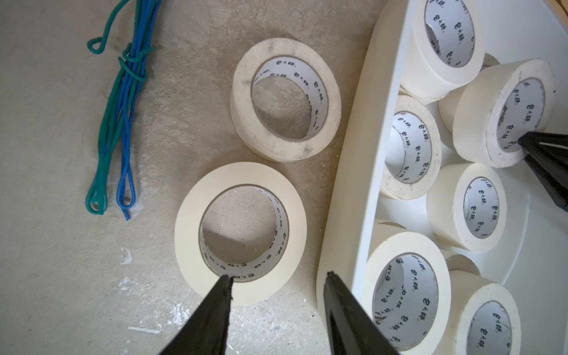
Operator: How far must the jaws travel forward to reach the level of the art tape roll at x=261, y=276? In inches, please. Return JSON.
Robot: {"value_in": 2.3}
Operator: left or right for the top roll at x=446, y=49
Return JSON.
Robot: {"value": "right"}
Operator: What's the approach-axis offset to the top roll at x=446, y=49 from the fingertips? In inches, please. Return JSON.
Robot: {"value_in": 9.0}
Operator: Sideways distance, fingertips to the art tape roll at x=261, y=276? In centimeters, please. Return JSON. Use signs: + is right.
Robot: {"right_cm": -1.8}
